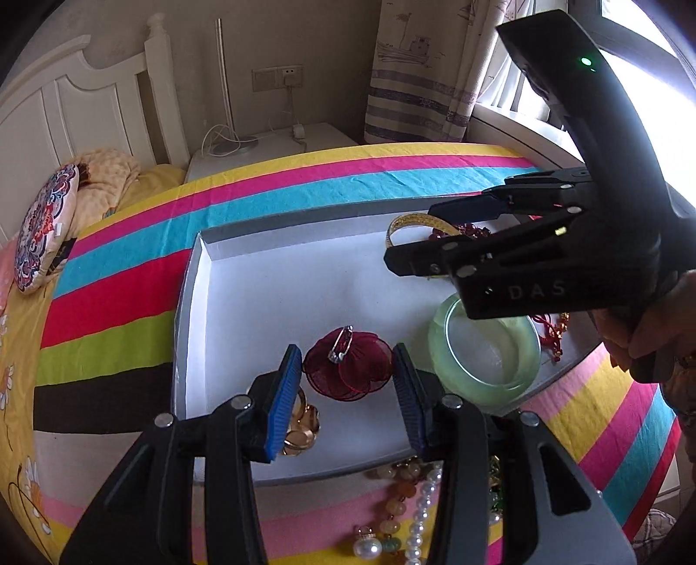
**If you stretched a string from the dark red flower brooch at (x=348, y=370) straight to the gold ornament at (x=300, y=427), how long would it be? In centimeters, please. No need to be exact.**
4 cm

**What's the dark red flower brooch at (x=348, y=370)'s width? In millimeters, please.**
41 mm

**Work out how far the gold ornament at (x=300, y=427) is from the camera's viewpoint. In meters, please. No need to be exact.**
0.11 m

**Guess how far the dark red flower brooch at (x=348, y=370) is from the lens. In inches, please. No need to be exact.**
4 in

